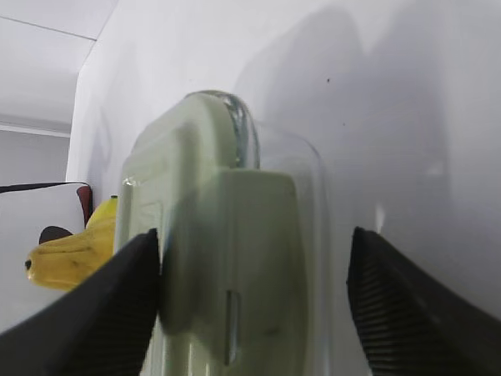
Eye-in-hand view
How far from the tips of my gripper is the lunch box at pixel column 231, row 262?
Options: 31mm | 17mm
17mm
